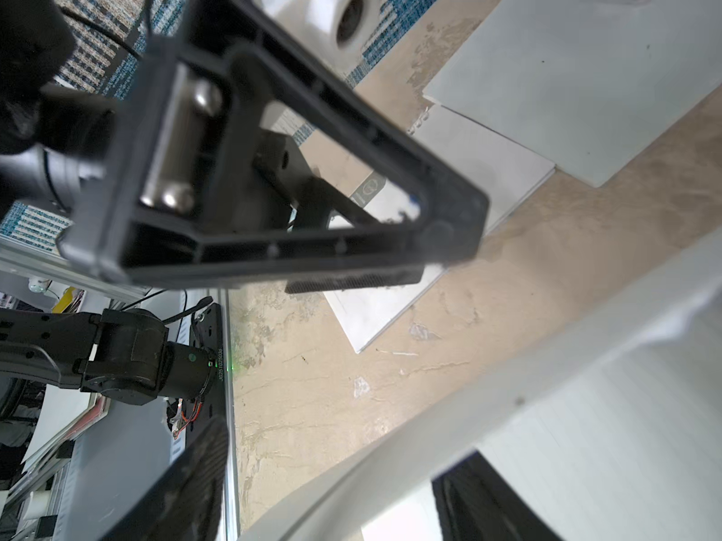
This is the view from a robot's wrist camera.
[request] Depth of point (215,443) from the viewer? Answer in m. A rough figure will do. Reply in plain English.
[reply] Roughly 0.08 meters from the viewpoint.
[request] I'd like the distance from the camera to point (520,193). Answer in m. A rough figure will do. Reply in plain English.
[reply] That's 0.26 meters.
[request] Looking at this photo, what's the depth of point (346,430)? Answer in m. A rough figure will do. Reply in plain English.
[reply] Its depth is about 0.27 meters.
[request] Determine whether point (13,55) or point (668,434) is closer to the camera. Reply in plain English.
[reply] It's point (13,55).
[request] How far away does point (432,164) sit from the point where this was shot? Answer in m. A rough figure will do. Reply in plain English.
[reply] Approximately 0.07 meters.
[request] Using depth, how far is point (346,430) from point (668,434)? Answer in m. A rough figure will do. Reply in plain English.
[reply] Around 0.20 meters.
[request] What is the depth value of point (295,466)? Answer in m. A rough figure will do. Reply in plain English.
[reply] Roughly 0.28 meters from the viewpoint.
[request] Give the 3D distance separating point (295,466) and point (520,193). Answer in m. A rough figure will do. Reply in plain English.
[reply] Roughly 0.30 meters.
